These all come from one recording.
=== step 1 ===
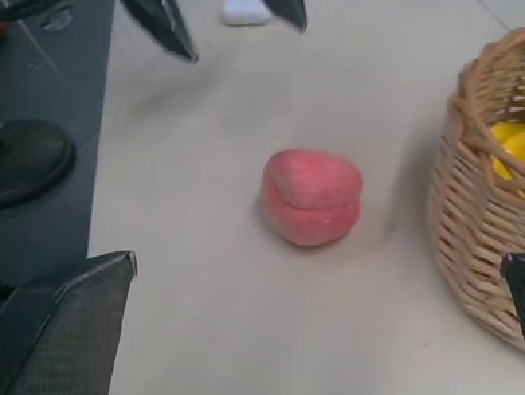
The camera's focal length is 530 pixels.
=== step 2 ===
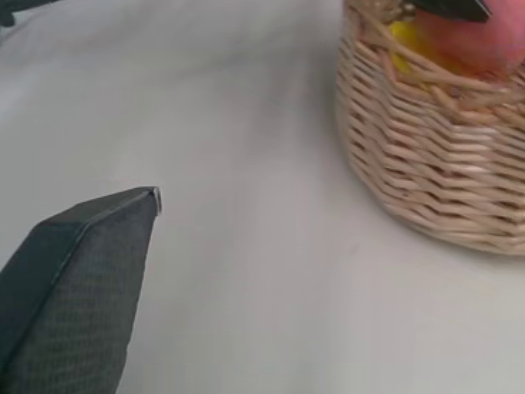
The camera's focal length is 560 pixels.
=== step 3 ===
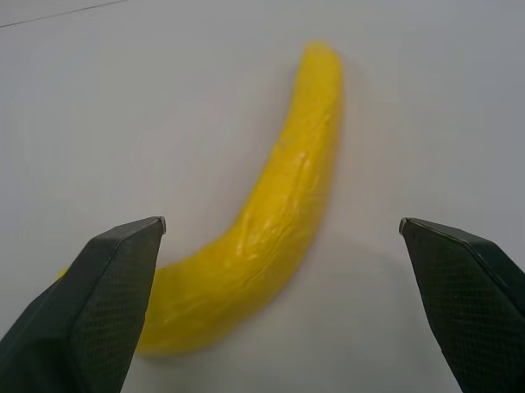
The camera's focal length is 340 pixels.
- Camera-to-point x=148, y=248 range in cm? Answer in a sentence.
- The depth is 8.6 cm.
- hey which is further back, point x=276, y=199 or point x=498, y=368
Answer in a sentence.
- Point x=276, y=199 sits farther back.
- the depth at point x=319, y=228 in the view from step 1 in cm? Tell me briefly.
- 30.2 cm, roughly.
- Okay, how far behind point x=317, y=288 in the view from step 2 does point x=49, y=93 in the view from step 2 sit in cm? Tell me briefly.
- About 9.9 cm further away.
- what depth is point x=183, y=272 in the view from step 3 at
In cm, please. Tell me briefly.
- Close to 10.3 cm.
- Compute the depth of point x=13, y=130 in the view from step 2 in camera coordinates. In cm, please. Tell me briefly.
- 35.8 cm from the camera.
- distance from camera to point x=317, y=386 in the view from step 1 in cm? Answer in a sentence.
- I'd estimate 25.8 cm.
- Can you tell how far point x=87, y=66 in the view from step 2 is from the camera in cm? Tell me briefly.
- Estimated at 39.2 cm.
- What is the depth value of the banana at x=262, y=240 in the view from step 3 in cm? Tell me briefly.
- Around 10.6 cm.
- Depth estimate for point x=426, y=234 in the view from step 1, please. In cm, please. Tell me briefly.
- Maybe 32.6 cm.
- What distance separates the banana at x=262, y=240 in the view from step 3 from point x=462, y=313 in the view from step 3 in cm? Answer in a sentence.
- My estimate is 5.6 cm.
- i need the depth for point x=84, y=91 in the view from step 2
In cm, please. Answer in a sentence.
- I'd say 37.6 cm.
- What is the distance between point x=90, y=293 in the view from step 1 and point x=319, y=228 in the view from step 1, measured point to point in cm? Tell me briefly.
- Approximately 22.9 cm.
